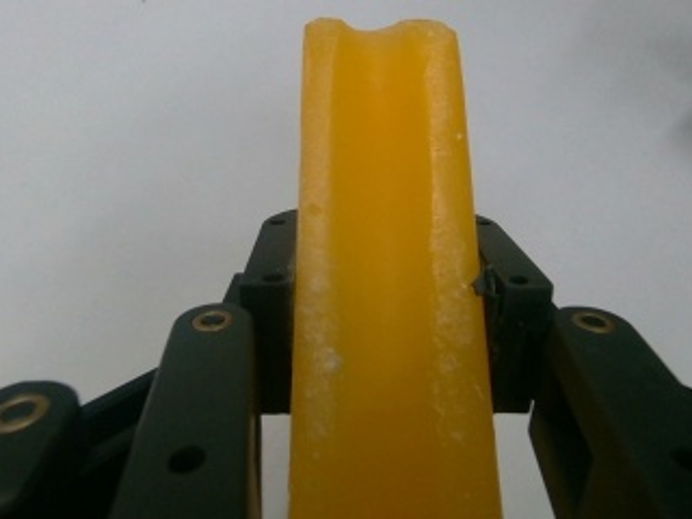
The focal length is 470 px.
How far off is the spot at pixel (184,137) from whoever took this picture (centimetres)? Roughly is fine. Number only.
21
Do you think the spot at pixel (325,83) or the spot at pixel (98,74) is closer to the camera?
spot at pixel (325,83)
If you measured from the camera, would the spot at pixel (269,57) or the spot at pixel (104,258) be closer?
spot at pixel (104,258)
